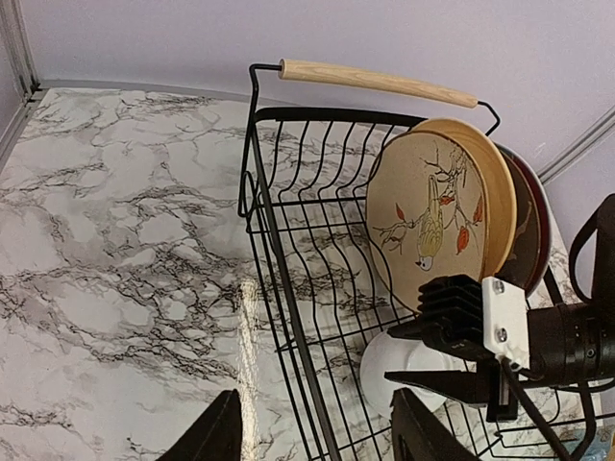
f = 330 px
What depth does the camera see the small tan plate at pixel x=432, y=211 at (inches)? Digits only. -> 12.8
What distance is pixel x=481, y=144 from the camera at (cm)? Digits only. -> 27.0
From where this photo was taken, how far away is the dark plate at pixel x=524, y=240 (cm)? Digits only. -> 27.3
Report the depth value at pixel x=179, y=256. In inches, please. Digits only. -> 13.5
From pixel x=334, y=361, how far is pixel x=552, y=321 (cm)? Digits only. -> 23.8
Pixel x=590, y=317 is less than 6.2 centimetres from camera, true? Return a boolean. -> False
